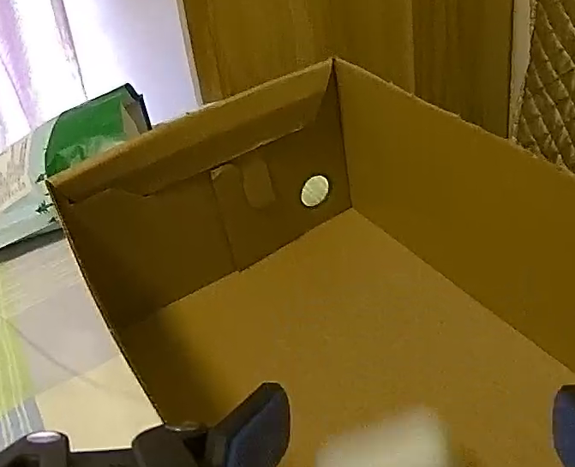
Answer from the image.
The spot at pixel 484,196 appears at a camera distance of 13.6 inches.
distance from the spot at pixel 484,196 to the spot at pixel 386,370 is roughly 4.7 inches
From where the picture was taken, the spot at pixel 414,178 is about 15.9 inches away.
Taking depth into account, the spot at pixel 414,178 and the spot at pixel 103,327 are 9.5 inches apart.
The camera sees the spot at pixel 386,370 at a depth of 14.6 inches.
